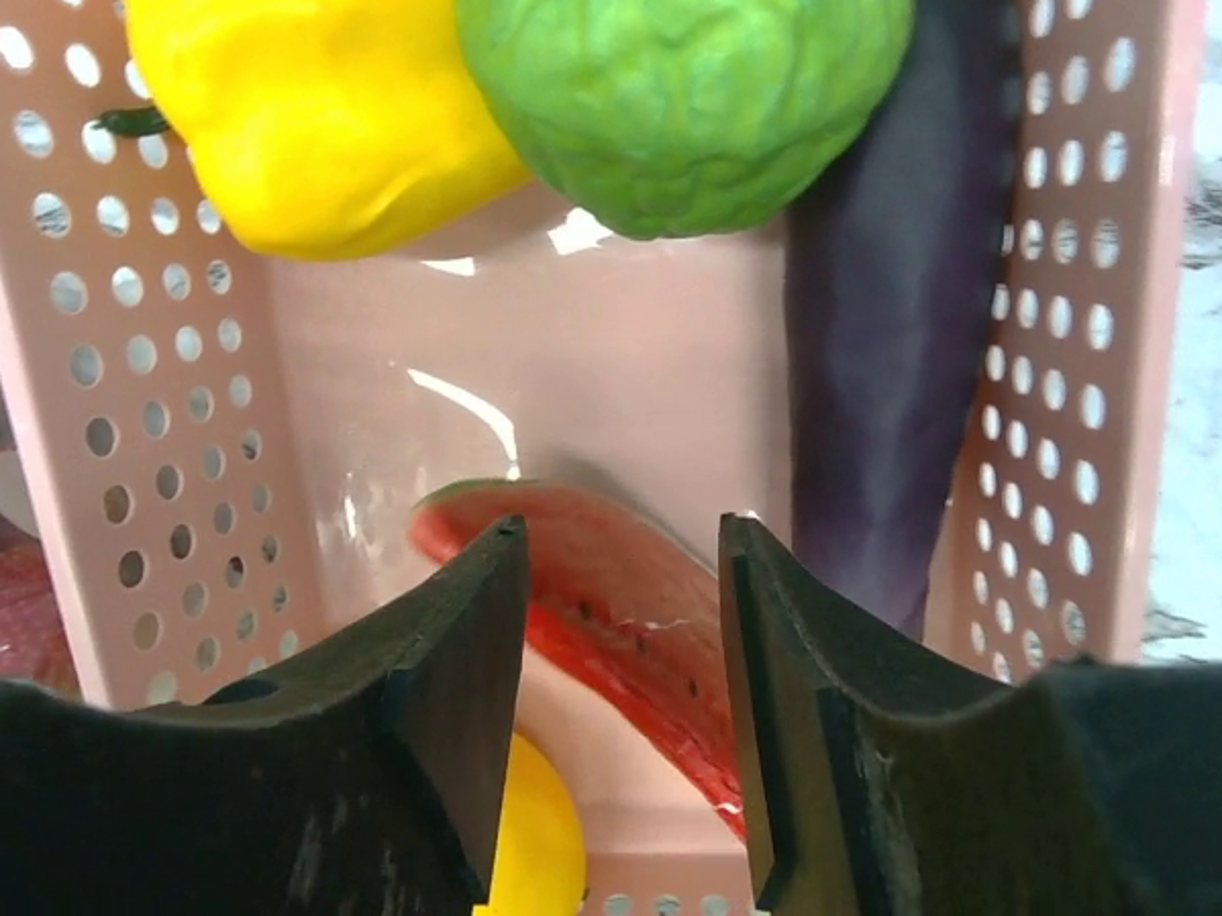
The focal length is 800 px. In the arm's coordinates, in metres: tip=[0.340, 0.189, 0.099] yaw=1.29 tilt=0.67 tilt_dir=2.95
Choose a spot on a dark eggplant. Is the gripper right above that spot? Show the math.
Dark eggplant: pixel (894, 233)
Spot straight below the gripper: (659, 444)
Error right in the image: about 0.053 m
Error up in the image: about 0.055 m
Image right, in the arm's axes = (cos(yaw), sin(yaw)) = (cos(1.29), sin(1.29)) = (0.277, 0.961)
Image up, in the arm's axes = (-sin(yaw), cos(yaw)) = (-0.961, 0.277)
Move = error right * image right + error up * image up = 0.053 * (0.277, 0.961) + 0.055 * (-0.961, 0.277) = (-0.038, 0.066) m
New position = tip + move = (0.340, 0.189) + (-0.038, 0.066) = (0.302, 0.255) m
Distance to move = sqrt((-0.038)^2 + 0.066^2) = 0.076 m
Lined up (within 0.02 m)? 0.076 >= 0.02, so no
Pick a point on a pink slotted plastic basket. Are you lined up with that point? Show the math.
Pink slotted plastic basket: pixel (233, 417)
Spot straight below the gripper: (659, 444)
Error right in the image: about -0.109 m
Error up in the image: about 0.013 m
Image right, in the arm's axes = (cos(yaw), sin(yaw)) = (cos(1.29), sin(1.29)) = (0.277, 0.961)
Image up, in the arm's axes = (-sin(yaw), cos(yaw)) = (-0.961, 0.277)
Move = error right * image right + error up * image up = -0.109 * (0.277, 0.961) + 0.013 * (-0.961, 0.277) = (-0.043, -0.101) m
New position = tip + move = (0.340, 0.189) + (-0.043, -0.101) = (0.297, 0.088) m
Distance to move = sqrt((-0.043)^2 + (-0.101)^2) = 0.110 m
Lined up (within 0.02 m)? 0.110 >= 0.02, so no
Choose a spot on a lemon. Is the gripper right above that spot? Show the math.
Lemon: pixel (541, 839)
Spot straight below the gripper: (659, 444)
Error right in the image: about -0.029 m
Error up in the image: about -0.097 m
Image right, in the arm's axes = (cos(yaw), sin(yaw)) = (cos(1.29), sin(1.29)) = (0.277, 0.961)
Image up, in the arm's axes = (-sin(yaw), cos(yaw)) = (-0.961, 0.277)
Move = error right * image right + error up * image up = -0.029 * (0.277, 0.961) + (-0.097) * (-0.961, 0.277) = (0.085, -0.055) m
New position = tip + move = (0.340, 0.189) + (0.085, -0.055) = (0.425, 0.134) m
Distance to move = sqrt(0.085^2 + (-0.055)^2) = 0.101 m
Lined up (within 0.02 m)? 0.101 >= 0.02, so no
